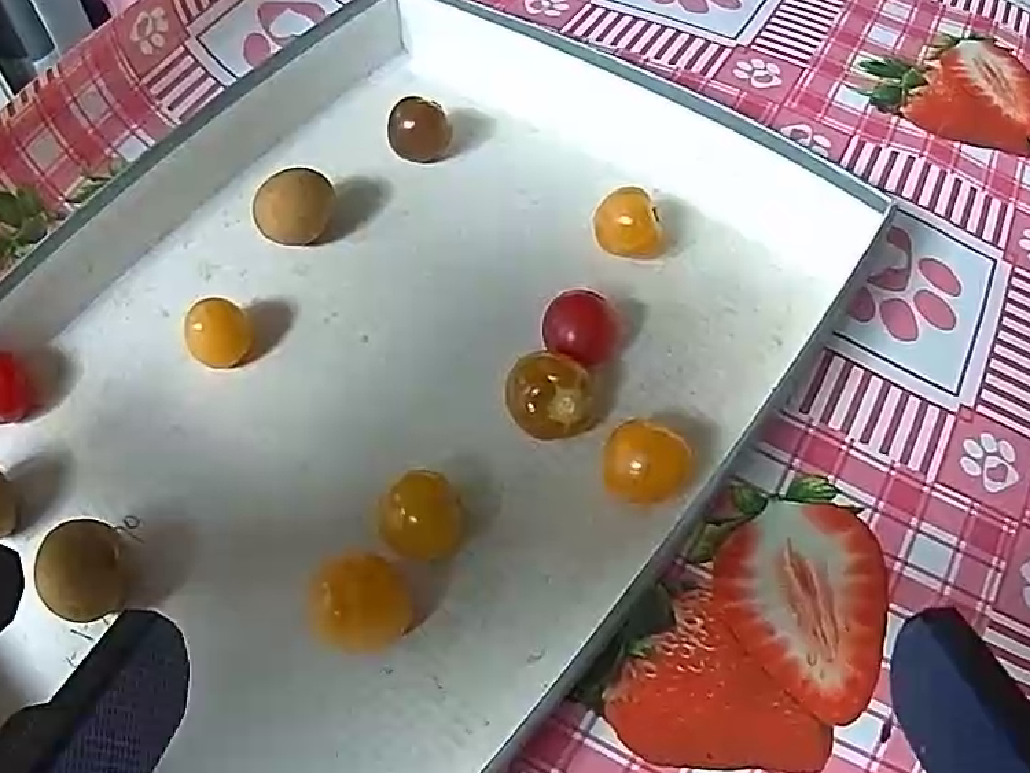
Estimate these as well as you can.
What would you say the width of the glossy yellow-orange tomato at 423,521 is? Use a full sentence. The real-world width of the glossy yellow-orange tomato at 423,521 is close to 2.0 cm.
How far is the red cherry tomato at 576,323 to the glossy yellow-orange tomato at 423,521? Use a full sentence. Between the red cherry tomato at 576,323 and the glossy yellow-orange tomato at 423,521, the distance is 6.8 cm.
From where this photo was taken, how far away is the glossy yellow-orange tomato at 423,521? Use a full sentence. The distance between the lens and the glossy yellow-orange tomato at 423,521 is 20.1 cm.
